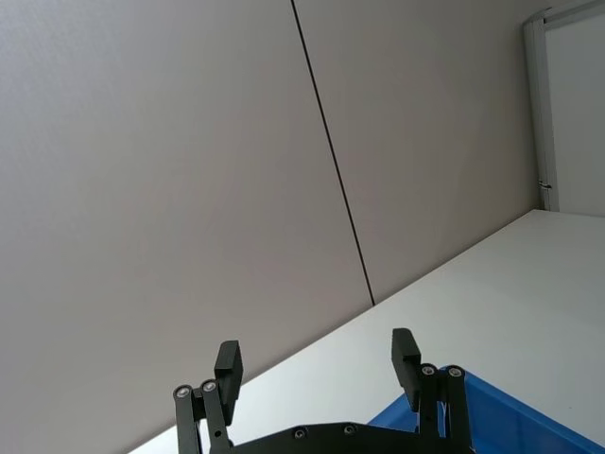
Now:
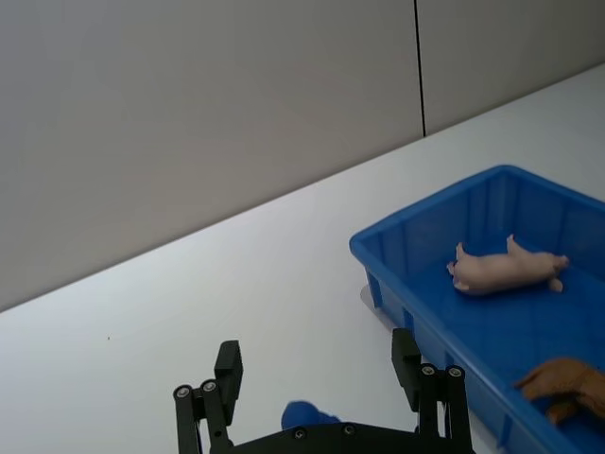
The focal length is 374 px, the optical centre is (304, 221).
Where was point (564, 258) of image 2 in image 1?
out of view
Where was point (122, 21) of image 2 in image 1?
[61, 250]
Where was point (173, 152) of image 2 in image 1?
[112, 366]
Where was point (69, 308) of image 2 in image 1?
out of view
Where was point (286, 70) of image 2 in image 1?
[230, 268]
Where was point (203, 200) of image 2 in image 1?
[147, 411]
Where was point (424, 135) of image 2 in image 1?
[374, 303]
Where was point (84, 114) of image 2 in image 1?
[12, 345]
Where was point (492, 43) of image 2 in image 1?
[419, 215]
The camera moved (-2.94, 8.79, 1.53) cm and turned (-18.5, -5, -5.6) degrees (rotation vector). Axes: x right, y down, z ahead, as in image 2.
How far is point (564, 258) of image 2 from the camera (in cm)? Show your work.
Match in image 1: out of view, so can't triangulate
Depth by eye: about 30.2 cm
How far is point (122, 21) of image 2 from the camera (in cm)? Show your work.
Match in image 1: (61, 250)
Lens distortion: small
Without the rotation = (61, 250) rotated by (18.5, 5, 5.6) degrees = (102, 107)
Parallax in y = 107 - 21 = 86 px
Pixels from centre = 107 - 221 = -114 px
Depth = (focal length * move down - pixels from centre * move ahead) / parallax = (374 * 8.79 - (-114) * 1.53) / 86 = (3287.46 - (-174.42)) / 86 = 3461.88 / 86 = 40.3 cm
